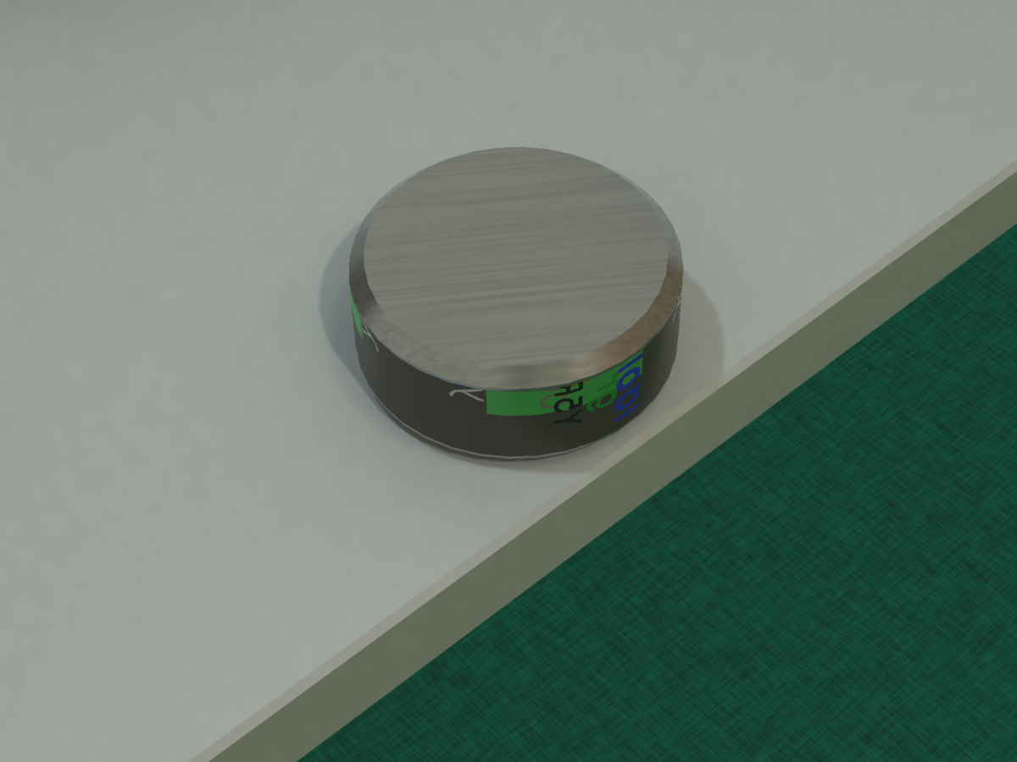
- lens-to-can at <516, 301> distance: 50.4 cm
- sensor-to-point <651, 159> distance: 58.7 cm
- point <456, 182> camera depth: 53.1 cm
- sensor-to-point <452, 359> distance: 49.2 cm
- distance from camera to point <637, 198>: 52.7 cm
